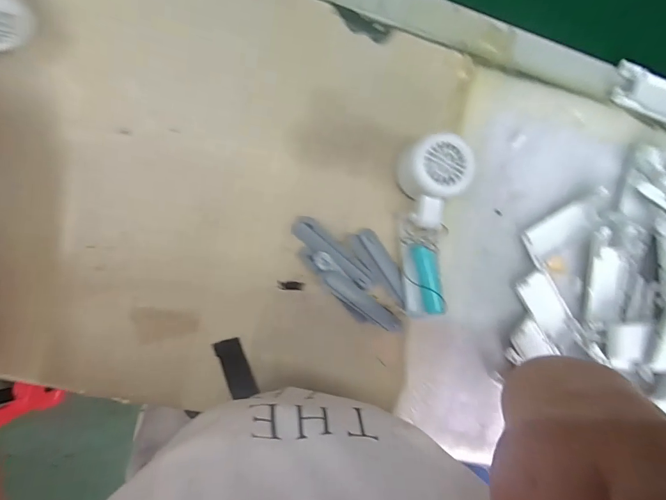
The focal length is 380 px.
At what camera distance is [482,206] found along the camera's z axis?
1.273 feet

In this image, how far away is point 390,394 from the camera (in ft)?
1.27

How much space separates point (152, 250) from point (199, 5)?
0.721 ft

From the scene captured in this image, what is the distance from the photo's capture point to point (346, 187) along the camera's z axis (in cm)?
37.0

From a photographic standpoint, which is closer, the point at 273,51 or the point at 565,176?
the point at 273,51

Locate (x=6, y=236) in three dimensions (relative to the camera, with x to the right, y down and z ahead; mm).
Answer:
(-279, -12, 326)

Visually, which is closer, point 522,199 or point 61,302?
point 61,302

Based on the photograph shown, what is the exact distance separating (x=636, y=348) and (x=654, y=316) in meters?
0.04

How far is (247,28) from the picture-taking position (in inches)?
13.39

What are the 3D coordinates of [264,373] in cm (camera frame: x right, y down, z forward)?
(-6.6, 11.8, 36.5)

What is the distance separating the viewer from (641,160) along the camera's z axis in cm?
40.0

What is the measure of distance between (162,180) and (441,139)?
0.25 m

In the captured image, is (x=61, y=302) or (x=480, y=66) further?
(x=480, y=66)

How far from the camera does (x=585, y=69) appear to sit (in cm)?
39.0

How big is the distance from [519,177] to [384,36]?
0.638 ft

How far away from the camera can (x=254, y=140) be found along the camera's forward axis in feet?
1.17

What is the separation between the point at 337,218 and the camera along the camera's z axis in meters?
0.37

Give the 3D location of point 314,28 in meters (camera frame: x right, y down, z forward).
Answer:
(-0.017, -0.203, 0.348)

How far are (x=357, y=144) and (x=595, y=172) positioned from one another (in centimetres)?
25.4

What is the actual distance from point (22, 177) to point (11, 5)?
0.436 ft

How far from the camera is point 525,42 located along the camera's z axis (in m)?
0.38
